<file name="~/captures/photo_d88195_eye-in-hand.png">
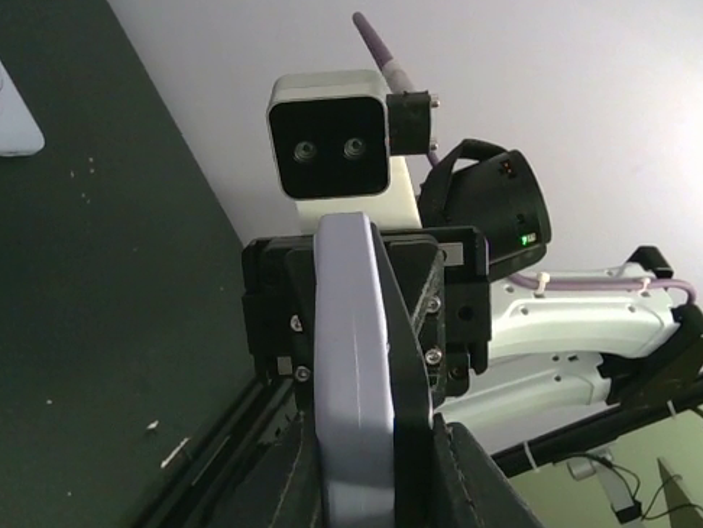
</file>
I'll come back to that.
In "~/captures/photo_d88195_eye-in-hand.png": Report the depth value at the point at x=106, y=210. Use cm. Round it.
It's 53cm away.
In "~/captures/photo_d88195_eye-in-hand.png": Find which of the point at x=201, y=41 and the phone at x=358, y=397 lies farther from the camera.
The point at x=201, y=41.
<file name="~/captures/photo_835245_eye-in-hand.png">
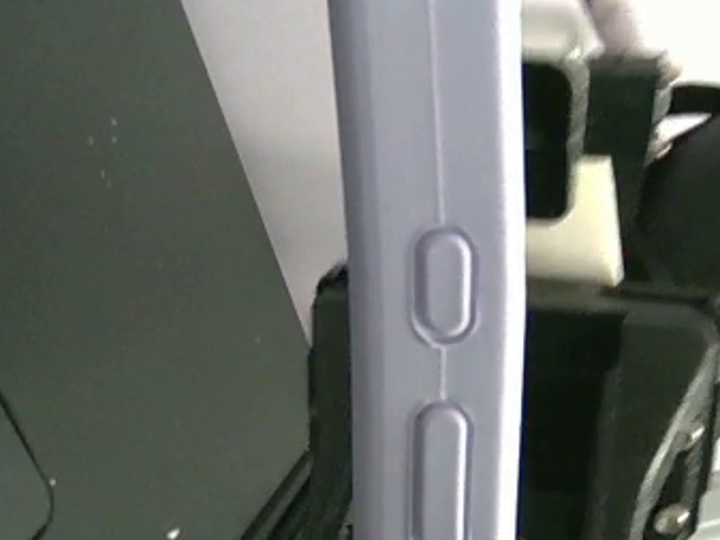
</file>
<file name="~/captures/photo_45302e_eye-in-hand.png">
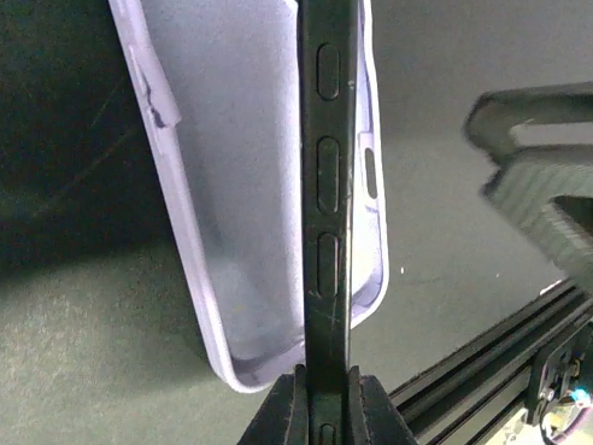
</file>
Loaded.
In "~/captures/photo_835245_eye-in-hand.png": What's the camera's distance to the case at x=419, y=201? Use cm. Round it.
The depth is 6cm.
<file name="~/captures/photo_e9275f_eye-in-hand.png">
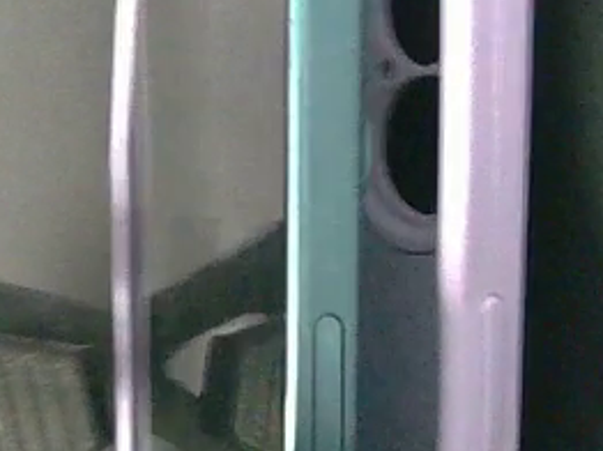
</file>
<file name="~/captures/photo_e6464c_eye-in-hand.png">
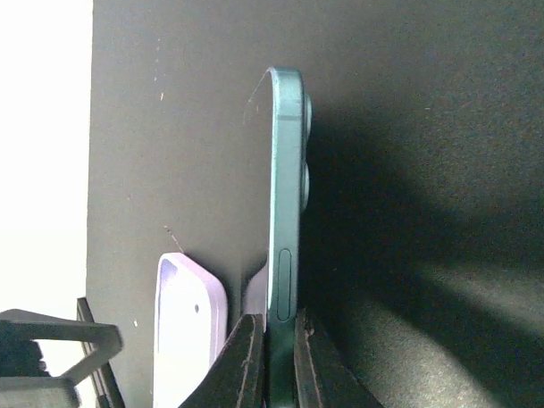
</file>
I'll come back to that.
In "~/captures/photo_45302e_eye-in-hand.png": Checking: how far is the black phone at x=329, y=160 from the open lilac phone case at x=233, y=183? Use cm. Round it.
About 8cm, straight-line.
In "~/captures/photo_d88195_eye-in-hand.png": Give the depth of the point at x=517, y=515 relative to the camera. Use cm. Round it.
The point at x=517, y=515 sits about 6cm away.
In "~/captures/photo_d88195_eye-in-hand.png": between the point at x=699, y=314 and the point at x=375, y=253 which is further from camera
The farther one is the point at x=699, y=314.
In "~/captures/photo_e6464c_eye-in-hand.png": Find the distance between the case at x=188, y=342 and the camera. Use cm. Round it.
It's 21cm away.
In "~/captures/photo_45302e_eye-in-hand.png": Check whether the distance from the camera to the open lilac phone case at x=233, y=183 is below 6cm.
no
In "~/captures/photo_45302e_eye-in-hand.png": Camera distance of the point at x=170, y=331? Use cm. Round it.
Roughly 14cm from the viewpoint.
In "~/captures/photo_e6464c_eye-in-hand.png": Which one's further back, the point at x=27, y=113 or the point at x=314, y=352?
The point at x=27, y=113 sits farther back.
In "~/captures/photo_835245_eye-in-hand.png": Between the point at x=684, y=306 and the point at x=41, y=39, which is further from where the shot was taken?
The farther one is the point at x=41, y=39.
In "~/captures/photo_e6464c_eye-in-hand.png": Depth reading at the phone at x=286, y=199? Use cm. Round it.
About 8cm from the camera.
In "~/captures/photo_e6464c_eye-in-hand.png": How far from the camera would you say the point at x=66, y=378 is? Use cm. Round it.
Estimated at 15cm.
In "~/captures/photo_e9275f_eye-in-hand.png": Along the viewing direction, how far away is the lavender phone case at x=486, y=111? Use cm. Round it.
9cm or so.
